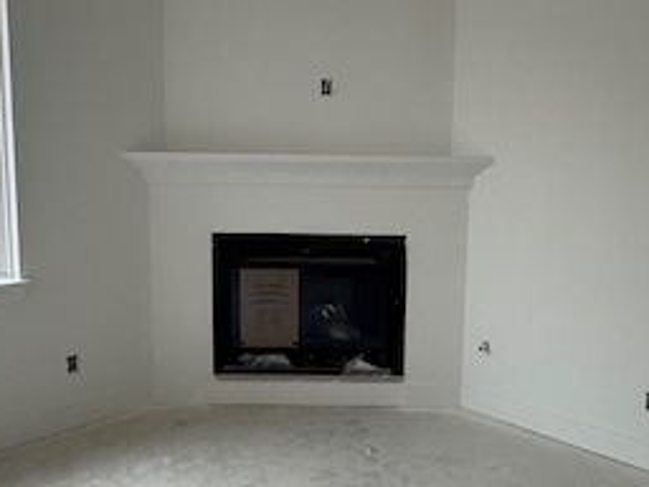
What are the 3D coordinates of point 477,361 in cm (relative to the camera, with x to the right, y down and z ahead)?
(78, 59, 345)

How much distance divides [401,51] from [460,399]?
1805mm

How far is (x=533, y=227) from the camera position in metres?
3.14

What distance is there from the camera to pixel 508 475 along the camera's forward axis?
2.80 m

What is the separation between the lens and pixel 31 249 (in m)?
3.03

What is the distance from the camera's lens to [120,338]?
341cm

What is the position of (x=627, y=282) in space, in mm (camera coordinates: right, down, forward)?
(1284, 159, 2846)

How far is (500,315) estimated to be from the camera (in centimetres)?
332

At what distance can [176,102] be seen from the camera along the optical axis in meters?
3.43

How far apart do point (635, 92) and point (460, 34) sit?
0.92 metres

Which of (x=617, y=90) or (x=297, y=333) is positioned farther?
(x=297, y=333)

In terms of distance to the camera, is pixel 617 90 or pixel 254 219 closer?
pixel 617 90

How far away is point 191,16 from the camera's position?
3.35m

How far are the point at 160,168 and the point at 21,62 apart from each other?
0.79m

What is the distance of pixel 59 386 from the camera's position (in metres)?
3.19

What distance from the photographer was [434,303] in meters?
3.47

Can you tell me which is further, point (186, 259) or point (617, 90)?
point (186, 259)

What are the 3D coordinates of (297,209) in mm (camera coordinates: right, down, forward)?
(-133, -182, 3401)

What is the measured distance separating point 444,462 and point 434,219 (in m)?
1.18

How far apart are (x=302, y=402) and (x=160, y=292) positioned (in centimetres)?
93

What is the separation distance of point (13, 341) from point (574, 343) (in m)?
2.51
